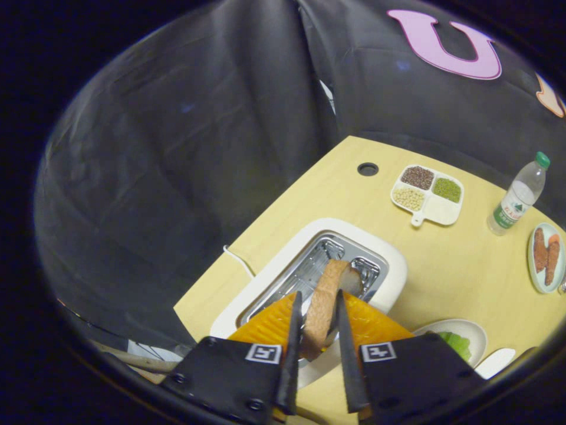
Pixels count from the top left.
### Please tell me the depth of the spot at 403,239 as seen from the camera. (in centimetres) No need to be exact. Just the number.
30

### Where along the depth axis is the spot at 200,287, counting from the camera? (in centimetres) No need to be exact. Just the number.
39

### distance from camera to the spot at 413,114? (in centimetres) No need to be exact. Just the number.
39

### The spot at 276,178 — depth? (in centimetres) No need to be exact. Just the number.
70

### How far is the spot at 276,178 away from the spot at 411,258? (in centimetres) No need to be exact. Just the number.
55

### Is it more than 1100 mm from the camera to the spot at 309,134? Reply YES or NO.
NO

